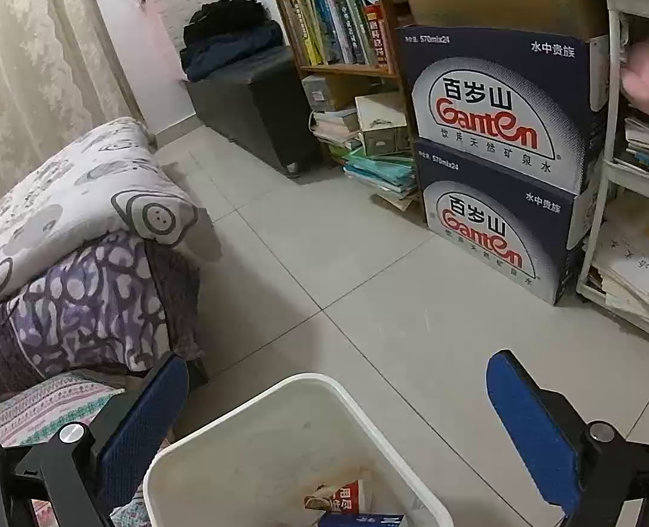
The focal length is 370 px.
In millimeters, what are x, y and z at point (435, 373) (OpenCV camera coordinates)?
(184, 185, 580)

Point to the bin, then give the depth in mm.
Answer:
(418, 486), 227 mm

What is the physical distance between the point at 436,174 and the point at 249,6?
4.764 feet

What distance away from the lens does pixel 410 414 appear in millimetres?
538

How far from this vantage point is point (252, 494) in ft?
1.240

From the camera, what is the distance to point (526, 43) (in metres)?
0.369

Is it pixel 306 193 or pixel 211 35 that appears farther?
pixel 211 35

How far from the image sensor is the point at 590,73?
12.49 inches

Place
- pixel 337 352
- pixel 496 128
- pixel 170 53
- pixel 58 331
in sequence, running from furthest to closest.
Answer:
1. pixel 170 53
2. pixel 337 352
3. pixel 496 128
4. pixel 58 331

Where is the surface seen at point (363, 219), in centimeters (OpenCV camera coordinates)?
(10.0, -11.5, 95.4)

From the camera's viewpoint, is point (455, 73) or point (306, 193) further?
point (306, 193)

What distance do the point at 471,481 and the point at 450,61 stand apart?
0.645 meters

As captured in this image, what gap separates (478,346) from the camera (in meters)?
0.588

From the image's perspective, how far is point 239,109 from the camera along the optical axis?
121.7 cm

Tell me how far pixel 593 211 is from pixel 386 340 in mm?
434

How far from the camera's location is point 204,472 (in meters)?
0.311

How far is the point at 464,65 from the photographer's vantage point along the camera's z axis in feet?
1.595

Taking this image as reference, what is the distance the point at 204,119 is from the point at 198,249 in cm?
177.8
